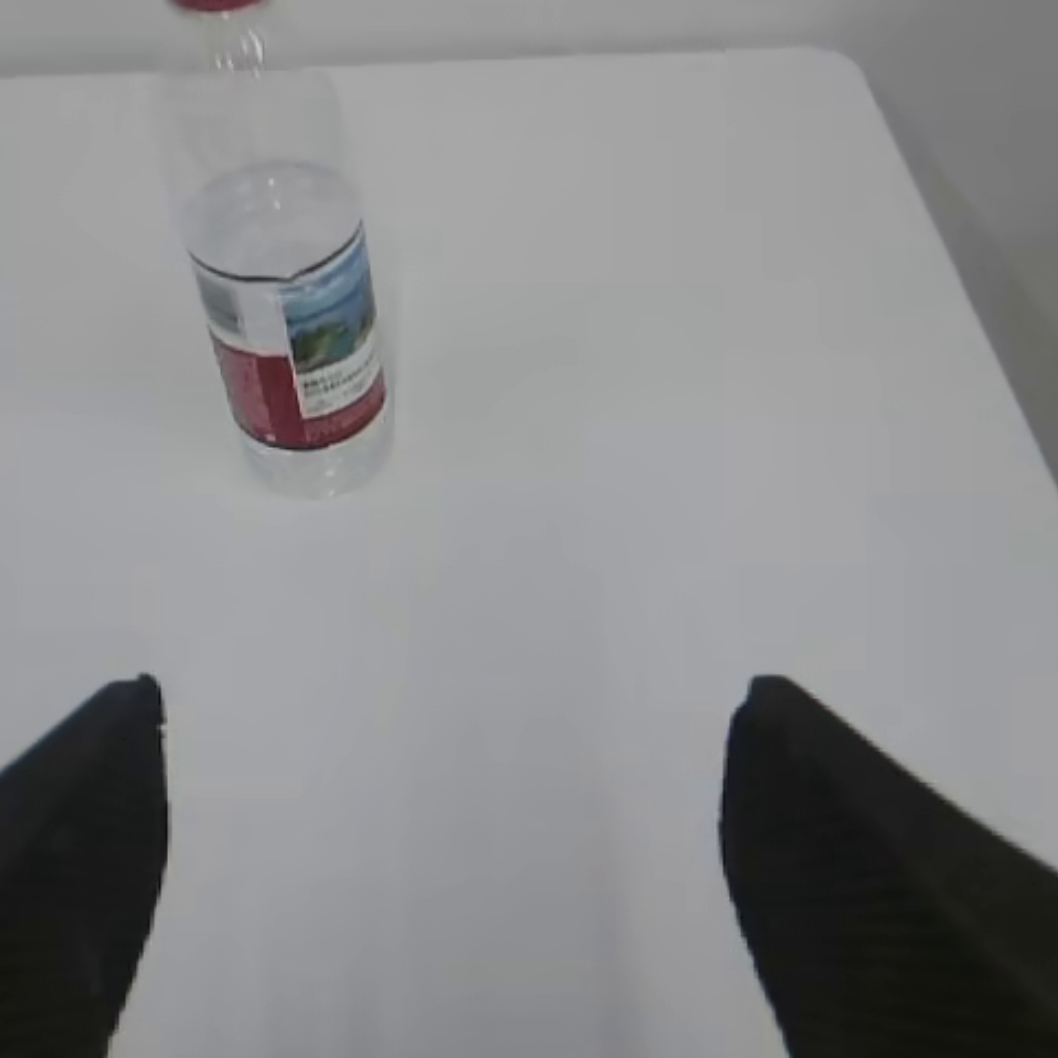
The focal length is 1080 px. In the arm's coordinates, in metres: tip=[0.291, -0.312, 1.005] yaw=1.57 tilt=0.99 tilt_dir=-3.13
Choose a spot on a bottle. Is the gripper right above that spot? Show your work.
Bottle: pixel (270, 214)
Going straight down, the gripper lands at: (444, 1002)
Offset right in the picture ≈ -0.050 m
Offset up in the picture ≈ 0.208 m
Picture right, in the arm's axes = (cos(yaw), sin(yaw)) = (cos(1.57), sin(1.57)) = (0.001, 1.000)
Picture up, in the arm's axes = (-sin(yaw), cos(yaw)) = (-1.000, 0.001)
Move = offset right * picture right + offset up * picture up = -0.050 * (0.001, 1.000) + 0.208 * (-1.000, 0.001) = (-0.208, -0.050) m
Goal = tip + move = (0.291, -0.312) + (-0.208, -0.050) = (0.083, -0.362) m
Distance to move = sqrt((-0.208)^2 + (-0.050)^2) = 0.214 m
Lined up (within 0.02 m)? 0.214 >= 0.02, so no
